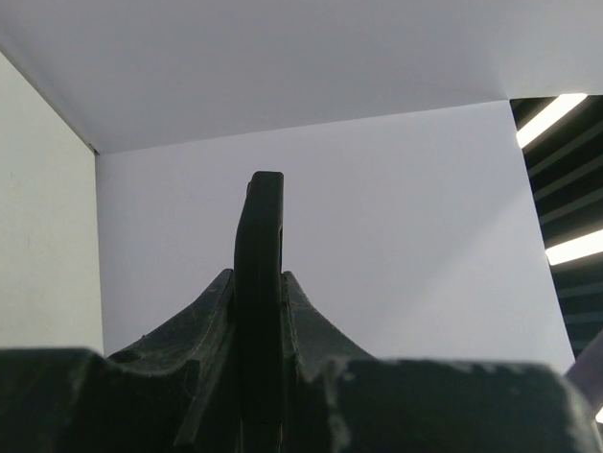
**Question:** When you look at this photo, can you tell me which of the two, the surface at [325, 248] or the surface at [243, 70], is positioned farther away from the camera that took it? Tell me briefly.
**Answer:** The surface at [325, 248], by depth.

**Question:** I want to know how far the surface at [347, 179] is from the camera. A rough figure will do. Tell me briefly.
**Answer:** Roughly 91 cm from the viewpoint.

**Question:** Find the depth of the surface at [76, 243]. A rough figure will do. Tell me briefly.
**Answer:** Somewhere near 67 cm.

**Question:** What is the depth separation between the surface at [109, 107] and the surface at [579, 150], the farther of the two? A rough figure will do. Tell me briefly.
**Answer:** My estimate is 137 cm.

